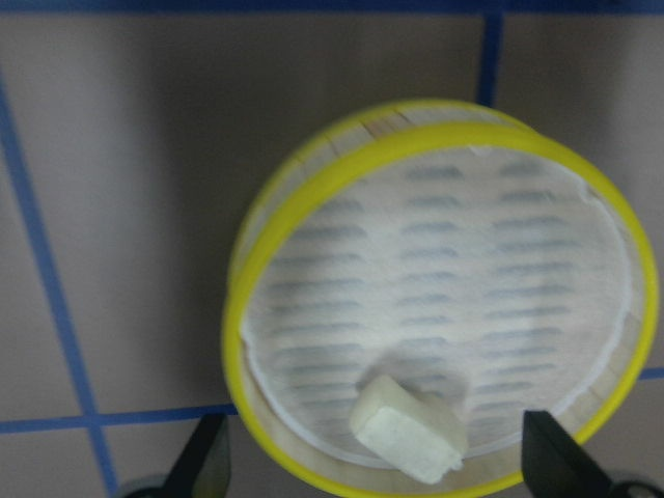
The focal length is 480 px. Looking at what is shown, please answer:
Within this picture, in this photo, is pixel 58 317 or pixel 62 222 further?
pixel 58 317

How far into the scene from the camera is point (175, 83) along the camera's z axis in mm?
231

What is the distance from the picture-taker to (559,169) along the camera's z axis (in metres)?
0.222

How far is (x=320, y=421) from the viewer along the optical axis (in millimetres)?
271

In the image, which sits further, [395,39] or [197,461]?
[395,39]

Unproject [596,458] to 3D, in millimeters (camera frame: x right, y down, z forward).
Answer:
(208, 169, 384)

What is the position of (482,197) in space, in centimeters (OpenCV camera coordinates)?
(7.2, -2.5, 23.7)

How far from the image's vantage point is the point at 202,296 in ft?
0.923

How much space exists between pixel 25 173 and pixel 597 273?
0.297 meters

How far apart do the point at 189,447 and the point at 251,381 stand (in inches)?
4.88

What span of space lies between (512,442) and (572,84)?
20.2 cm

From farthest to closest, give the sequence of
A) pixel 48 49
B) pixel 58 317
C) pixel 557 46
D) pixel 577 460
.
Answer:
pixel 58 317, pixel 557 46, pixel 48 49, pixel 577 460

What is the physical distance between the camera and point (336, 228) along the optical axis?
0.238m

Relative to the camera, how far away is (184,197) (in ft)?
0.838

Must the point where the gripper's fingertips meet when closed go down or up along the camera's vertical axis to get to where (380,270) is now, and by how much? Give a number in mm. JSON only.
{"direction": "up", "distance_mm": 47}

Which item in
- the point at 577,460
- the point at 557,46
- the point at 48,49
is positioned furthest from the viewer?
the point at 557,46

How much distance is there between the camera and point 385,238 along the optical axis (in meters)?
0.241

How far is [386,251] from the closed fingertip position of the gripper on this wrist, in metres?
0.102

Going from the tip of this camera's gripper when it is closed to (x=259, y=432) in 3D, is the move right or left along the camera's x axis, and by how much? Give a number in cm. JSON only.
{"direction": "left", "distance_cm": 5.1}

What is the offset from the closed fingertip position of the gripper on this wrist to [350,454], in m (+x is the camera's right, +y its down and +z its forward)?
(-0.004, 0.059, 0.112)

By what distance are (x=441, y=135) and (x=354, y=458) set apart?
7.29 inches

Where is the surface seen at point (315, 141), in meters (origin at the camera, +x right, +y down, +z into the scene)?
(-0.010, -0.054, 0.242)

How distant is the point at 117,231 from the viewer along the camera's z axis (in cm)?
25.9

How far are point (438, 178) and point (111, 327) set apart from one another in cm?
20.5

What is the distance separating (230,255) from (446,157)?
13.0 cm

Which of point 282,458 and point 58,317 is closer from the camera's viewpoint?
point 282,458

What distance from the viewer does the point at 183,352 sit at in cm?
29.6
